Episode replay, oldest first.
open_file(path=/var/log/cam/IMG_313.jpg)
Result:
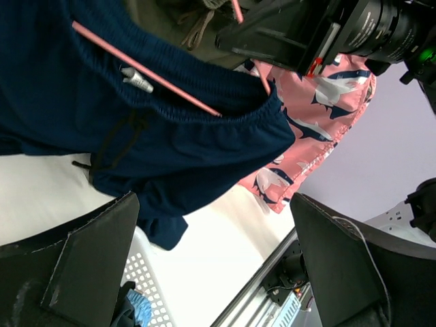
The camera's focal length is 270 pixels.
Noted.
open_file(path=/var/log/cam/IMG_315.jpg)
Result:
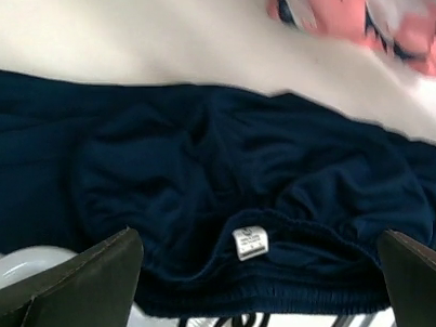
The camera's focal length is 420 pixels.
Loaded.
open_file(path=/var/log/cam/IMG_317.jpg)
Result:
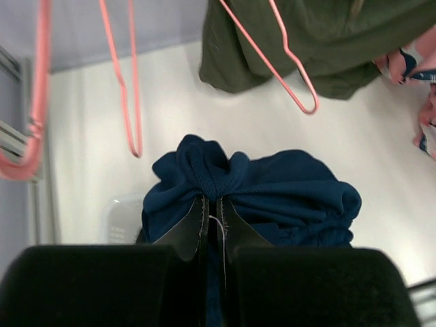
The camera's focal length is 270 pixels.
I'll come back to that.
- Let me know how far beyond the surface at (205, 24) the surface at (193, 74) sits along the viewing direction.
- The gap is 18.1cm.
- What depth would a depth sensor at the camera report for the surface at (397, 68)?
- It's about 56.9cm away.
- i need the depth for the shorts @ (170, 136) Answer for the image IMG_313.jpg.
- Its depth is about 33.7cm.
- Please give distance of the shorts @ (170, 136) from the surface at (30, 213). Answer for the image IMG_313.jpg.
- ~25.6cm
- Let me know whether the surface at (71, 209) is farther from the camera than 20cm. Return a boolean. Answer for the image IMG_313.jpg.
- True
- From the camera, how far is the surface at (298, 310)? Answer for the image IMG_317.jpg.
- Looks like 3.0cm.
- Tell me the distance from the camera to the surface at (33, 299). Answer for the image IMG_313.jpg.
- Somewhere near 6.5cm.
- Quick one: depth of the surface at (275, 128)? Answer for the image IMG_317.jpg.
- That's 61.8cm.
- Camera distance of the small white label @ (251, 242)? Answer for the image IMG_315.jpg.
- I'd estimate 37.5cm.
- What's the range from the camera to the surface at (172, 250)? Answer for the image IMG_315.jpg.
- About 32.8cm from the camera.
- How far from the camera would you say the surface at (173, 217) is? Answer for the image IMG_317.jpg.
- The depth is 14.5cm.
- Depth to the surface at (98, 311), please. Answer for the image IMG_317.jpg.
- 3.0cm or so.
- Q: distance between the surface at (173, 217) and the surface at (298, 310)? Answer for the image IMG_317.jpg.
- Looks like 12.1cm.
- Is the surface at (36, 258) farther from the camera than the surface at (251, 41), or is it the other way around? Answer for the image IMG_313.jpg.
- The surface at (251, 41) is more distant.
